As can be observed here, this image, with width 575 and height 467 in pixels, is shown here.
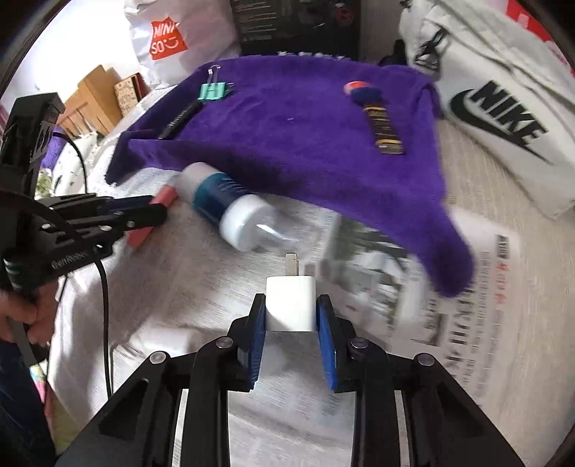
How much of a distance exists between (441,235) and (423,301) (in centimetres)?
4.6

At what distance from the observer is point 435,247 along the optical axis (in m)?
0.12

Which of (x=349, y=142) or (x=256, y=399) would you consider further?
(x=349, y=142)

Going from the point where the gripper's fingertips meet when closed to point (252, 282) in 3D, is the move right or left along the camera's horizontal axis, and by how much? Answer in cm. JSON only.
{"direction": "left", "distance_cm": 2.8}

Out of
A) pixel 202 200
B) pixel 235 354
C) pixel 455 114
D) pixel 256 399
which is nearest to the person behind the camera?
pixel 235 354

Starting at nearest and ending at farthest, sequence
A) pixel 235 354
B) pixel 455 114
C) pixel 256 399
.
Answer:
1. pixel 235 354
2. pixel 256 399
3. pixel 455 114

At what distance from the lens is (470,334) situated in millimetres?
109

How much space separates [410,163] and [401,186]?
6.4cm

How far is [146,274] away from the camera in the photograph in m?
0.15

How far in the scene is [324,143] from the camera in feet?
0.60

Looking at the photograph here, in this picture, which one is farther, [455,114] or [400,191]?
[455,114]

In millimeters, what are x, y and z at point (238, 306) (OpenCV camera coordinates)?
(-36, 41, 139)

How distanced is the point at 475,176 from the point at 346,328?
21.3cm

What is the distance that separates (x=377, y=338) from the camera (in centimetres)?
12.2

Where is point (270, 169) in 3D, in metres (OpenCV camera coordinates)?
(-0.015, -0.051, 0.144)

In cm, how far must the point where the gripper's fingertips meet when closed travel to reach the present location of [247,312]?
3.2

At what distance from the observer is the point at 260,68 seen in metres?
0.24

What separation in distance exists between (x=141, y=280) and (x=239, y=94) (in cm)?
25.2

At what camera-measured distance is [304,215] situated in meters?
0.16

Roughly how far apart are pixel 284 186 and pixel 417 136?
0.429 ft

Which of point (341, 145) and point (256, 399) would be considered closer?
point (256, 399)

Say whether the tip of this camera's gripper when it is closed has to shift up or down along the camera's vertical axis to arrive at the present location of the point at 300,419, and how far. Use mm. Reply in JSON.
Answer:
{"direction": "down", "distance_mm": 69}

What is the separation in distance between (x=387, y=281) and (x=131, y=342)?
0.654 ft

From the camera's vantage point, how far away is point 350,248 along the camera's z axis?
14.7cm

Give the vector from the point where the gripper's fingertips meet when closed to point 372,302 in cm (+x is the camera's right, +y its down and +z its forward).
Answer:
(5.0, 0.1, 0.3)

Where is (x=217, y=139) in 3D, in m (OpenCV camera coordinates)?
(-0.078, -0.109, 0.203)

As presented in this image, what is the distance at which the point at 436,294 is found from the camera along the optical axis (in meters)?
0.13
